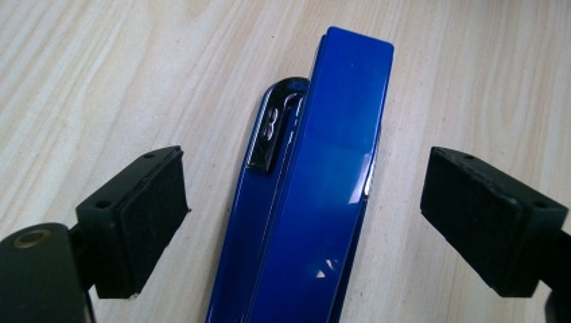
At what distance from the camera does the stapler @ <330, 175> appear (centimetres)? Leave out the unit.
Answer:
8.9
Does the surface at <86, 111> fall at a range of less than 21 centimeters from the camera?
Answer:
yes
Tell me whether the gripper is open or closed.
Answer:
The gripper is open.
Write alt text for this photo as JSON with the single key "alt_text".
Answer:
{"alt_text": "A shiny blue stapler on a pale wood-grain surface, between two dark gripper fingers."}
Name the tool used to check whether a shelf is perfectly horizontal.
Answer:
A spirit level
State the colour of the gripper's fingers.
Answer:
The gripper's fingers are black.
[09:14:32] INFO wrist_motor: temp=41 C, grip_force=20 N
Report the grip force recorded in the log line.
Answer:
The grip force recorded is 20 N.
